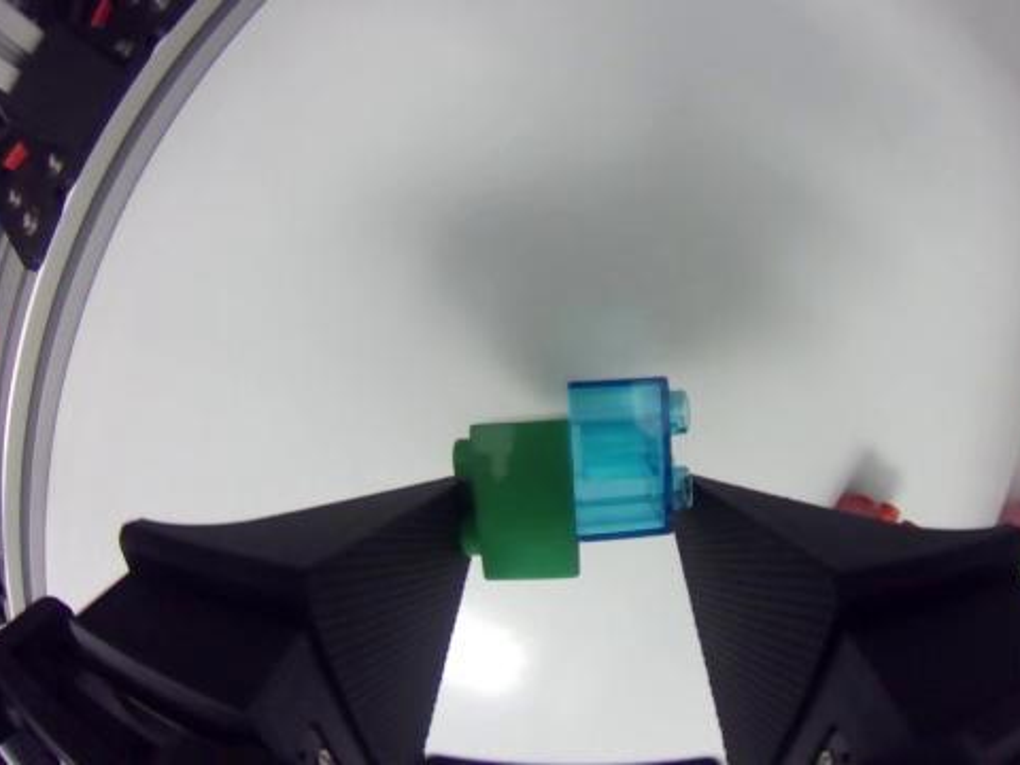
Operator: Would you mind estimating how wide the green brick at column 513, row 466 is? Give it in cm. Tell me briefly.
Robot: I'd say 2.2 cm.
